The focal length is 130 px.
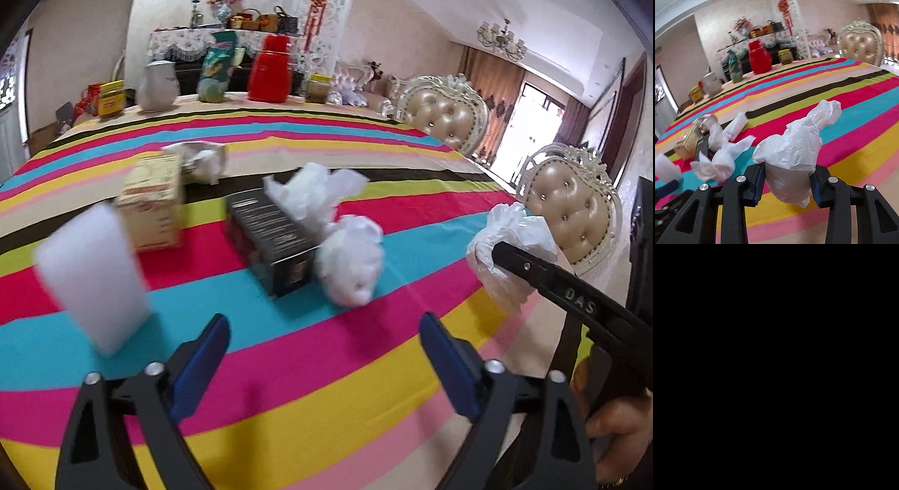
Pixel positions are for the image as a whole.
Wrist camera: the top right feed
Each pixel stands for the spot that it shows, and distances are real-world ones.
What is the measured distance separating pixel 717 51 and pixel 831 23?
10.469 feet

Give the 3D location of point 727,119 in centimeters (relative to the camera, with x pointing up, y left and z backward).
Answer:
(1.0, 15.9, -38.0)

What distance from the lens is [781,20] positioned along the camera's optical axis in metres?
2.081

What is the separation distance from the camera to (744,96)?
501 mm

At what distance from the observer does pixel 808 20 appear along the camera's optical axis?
8.037ft

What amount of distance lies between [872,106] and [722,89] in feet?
2.776

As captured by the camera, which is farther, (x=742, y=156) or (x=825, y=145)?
(x=742, y=156)

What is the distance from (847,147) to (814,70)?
471 mm

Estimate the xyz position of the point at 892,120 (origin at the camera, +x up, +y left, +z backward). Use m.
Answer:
(0.005, -0.238, -0.176)

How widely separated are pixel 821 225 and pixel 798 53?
2779 millimetres

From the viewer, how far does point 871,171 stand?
5.01 inches

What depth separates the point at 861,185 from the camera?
11.8 cm

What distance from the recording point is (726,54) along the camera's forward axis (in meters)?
2.025

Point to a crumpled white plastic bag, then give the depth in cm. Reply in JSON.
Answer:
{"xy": [795, 145], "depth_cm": 9.0}

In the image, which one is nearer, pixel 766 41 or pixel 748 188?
pixel 748 188

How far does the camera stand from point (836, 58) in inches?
26.98

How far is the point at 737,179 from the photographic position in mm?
75

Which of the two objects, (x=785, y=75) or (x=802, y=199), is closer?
(x=802, y=199)
